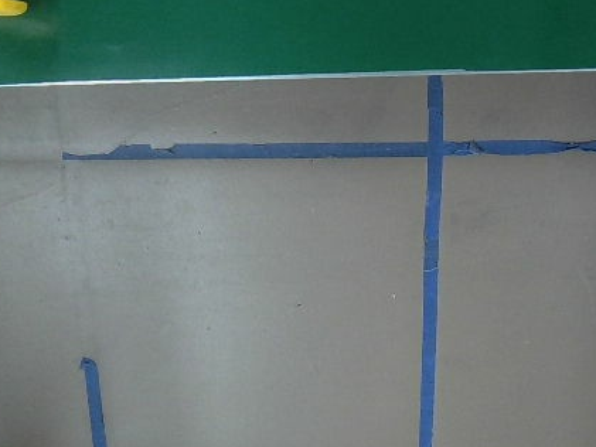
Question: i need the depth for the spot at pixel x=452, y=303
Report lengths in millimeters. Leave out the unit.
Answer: 461

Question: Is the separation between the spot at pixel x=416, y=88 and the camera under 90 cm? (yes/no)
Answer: Yes.

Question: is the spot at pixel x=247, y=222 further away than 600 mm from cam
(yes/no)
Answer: No.

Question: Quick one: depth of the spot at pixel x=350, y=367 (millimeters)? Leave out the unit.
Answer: 477

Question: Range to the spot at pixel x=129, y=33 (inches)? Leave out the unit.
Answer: 14.3

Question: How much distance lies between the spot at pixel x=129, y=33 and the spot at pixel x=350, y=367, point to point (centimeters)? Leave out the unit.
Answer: 26.8

